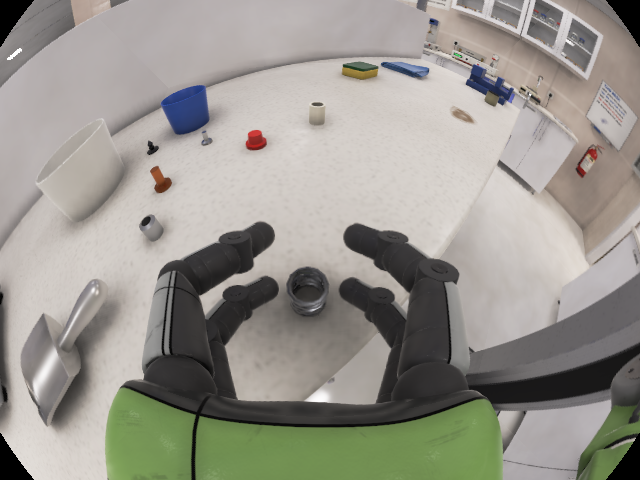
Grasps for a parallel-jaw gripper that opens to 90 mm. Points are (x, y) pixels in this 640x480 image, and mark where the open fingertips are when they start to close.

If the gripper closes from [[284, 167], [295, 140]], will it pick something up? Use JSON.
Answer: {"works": false, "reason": "misses"}

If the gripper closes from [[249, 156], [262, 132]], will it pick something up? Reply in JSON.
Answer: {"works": true}

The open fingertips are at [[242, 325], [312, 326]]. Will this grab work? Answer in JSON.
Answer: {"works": false, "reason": "finger_hits_object"}

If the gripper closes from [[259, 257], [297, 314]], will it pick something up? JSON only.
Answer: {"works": false, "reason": "finger_hits_object"}

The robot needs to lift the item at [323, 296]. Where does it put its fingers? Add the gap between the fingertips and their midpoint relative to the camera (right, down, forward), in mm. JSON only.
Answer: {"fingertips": [[274, 297], [342, 296]], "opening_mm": 47, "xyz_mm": [-8, 40, 153]}

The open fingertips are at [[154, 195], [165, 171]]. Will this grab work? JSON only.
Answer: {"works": true}

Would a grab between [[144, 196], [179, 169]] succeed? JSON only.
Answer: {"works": true}

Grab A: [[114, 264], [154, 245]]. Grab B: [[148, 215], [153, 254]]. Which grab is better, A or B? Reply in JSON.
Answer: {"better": "B", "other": "slips"}

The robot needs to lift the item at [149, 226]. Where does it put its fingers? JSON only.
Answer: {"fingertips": [[139, 245], [168, 217]]}

